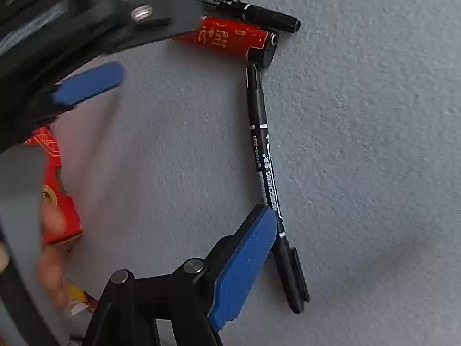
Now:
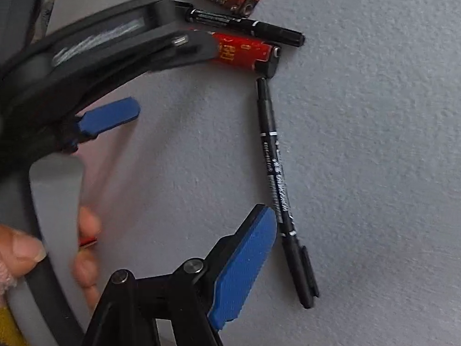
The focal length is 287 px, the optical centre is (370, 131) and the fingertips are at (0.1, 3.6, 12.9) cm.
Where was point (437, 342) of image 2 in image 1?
out of view
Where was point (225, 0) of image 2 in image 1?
out of view
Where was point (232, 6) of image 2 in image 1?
out of view
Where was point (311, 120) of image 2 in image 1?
[305, 112]
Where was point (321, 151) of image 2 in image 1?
[314, 146]
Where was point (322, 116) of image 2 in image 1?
[317, 109]
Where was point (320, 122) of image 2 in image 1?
[314, 115]
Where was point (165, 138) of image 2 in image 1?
[148, 129]
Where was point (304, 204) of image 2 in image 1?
[295, 204]
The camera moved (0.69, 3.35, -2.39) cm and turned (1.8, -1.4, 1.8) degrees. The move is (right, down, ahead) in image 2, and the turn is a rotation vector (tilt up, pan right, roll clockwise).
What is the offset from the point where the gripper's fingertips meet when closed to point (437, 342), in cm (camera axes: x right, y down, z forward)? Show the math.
Same point in image 1: out of view, so can't triangulate
Depth ≈ 16.4 cm
Right of the camera ≈ 5.0 cm
Down from the camera ≈ 15.5 cm
From the fingertips = (right, down, depth) − fingertips = (5.0, 15.5, 16.4) − (0.1, 3.6, 12.9) = (4.9, 11.9, 3.5) cm
Is that point where the fingertips would close? no
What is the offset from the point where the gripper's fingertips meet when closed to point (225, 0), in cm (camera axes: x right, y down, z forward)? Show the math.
Same point in image 1: out of view, so can't triangulate
Depth ≈ 17.3 cm
Right of the camera ≈ -10.5 cm
Down from the camera ≈ -9.5 cm
From the fingertips = (right, down, depth) − fingertips = (-10.5, -9.5, 17.3) − (0.1, 3.6, 12.9) = (-10.6, -13.1, 4.4) cm
Is that point where the fingertips would close? no
